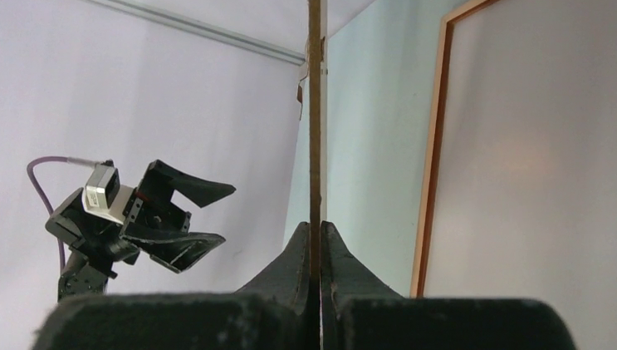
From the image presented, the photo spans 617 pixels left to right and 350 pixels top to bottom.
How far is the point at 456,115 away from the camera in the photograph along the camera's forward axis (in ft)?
1.584

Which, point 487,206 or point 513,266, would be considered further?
point 487,206

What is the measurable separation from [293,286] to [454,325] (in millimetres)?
51

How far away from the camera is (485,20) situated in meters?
0.466

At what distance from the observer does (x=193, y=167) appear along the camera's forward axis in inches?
39.41

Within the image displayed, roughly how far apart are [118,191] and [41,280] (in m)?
0.594

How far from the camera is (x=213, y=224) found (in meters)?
1.018

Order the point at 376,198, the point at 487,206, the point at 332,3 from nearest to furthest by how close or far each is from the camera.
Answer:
the point at 487,206 < the point at 376,198 < the point at 332,3

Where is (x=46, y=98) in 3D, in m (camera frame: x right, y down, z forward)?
(-0.634, -0.184, 0.878)

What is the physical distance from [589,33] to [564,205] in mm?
170

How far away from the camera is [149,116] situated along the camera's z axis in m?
0.961

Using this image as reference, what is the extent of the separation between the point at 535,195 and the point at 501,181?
44mm

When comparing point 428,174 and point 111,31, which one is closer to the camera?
point 428,174

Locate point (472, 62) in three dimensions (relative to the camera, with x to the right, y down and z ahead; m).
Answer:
(0.219, -0.150, 0.473)

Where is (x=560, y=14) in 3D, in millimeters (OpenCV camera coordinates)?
(268, -170, 371)

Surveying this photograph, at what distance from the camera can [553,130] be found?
356mm

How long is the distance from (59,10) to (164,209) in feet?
2.345

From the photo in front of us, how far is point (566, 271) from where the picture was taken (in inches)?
12.64

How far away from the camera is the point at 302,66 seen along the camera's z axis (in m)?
1.121

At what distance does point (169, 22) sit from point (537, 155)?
94.4 centimetres

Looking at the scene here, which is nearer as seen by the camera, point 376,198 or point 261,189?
point 376,198

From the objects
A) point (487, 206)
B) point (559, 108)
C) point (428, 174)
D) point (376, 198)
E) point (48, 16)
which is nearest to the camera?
point (559, 108)

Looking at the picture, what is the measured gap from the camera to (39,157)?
34.19 inches
